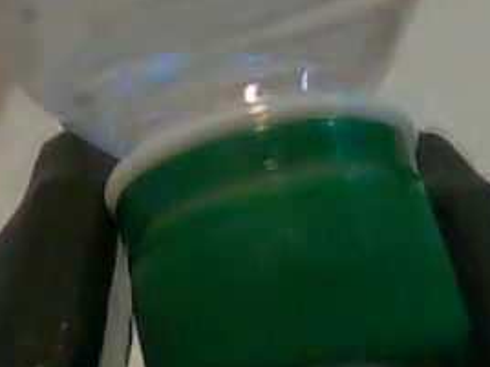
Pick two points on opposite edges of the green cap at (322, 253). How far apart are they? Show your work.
True size ~ 2.8 cm
Edges: (134, 294), (438, 229)
Apparent size = sqrt((438 - 134)**2 + (294 - 229)**2) = 311 px
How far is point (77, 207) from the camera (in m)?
0.073
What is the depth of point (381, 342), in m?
0.059
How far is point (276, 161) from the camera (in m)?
0.065
